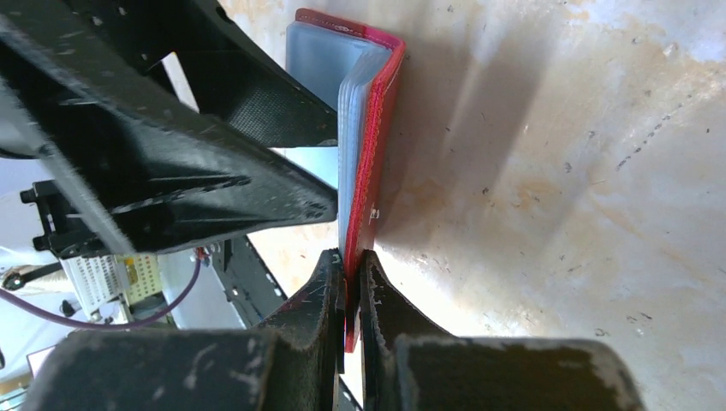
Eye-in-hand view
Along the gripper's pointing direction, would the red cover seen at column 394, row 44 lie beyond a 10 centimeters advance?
No.
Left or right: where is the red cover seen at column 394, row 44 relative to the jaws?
right
